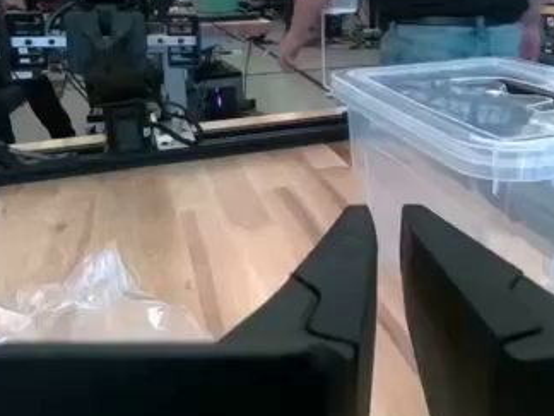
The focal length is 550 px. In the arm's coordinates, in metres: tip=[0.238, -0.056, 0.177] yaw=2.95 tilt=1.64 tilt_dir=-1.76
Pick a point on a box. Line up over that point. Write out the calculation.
Box: pixel (546, 153)
Where the gripper would land: below the image
Error right in the image ~ 0.100 m
Error up in the image ~ 0.176 m
Image right, in the arm's axes = (cos(yaw), sin(yaw)) = (cos(2.95), sin(2.95)) = (-0.982, 0.190)
Image up, in the arm's axes = (-sin(yaw), cos(yaw)) = (-0.190, -0.982)
Move = error right * image right + error up * image up = 0.100 * (-0.982, 0.190) + 0.176 * (-0.190, -0.982) = (-0.132, -0.154) m
Target = tip + move = (0.238, -0.056) + (-0.132, -0.154) = (0.106, -0.210) m
Length of the move = sqrt((-0.132)**2 + (-0.154)**2) = 0.203 m
Lined up before moving (within 0.02 m)? 0.203 >= 0.02, so no
